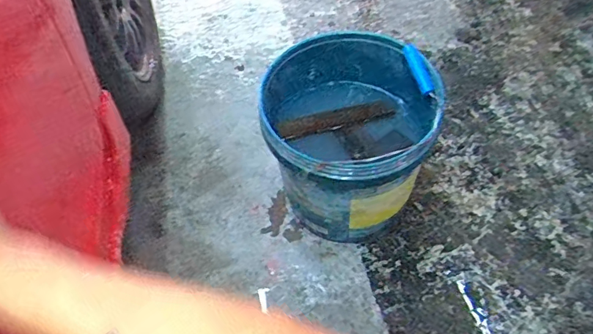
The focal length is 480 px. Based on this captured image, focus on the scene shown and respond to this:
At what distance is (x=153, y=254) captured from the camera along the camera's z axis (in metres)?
1.000

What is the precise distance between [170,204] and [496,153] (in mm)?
780

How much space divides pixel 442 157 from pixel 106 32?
2.560 ft

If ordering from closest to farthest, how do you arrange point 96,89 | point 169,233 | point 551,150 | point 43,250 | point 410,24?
1. point 43,250
2. point 96,89
3. point 169,233
4. point 551,150
5. point 410,24

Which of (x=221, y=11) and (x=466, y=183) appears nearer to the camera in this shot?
(x=466, y=183)

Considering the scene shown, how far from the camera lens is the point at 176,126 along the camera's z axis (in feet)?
3.995

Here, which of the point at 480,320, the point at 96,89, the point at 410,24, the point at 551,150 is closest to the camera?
the point at 96,89

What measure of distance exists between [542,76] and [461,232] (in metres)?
0.557

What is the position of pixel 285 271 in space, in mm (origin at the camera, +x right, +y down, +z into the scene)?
(-22, 210, 962)

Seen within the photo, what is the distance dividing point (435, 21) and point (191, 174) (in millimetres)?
848

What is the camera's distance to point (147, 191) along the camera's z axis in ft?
3.575

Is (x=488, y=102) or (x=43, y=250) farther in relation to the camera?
(x=488, y=102)

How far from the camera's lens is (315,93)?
0.973m

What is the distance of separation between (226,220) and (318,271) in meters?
0.239

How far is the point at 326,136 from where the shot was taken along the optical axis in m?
0.929

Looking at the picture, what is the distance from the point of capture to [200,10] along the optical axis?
4.940 ft

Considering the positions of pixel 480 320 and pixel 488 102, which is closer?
pixel 480 320

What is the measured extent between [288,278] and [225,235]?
0.174 m

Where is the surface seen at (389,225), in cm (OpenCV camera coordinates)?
(19.7, 12.3, 100.7)

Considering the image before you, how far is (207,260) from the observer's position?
99.8cm

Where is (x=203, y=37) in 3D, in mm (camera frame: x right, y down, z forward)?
(-279, -387, 1430)

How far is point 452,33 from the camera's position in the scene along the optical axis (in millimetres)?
1400

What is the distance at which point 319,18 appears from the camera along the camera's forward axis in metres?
1.442
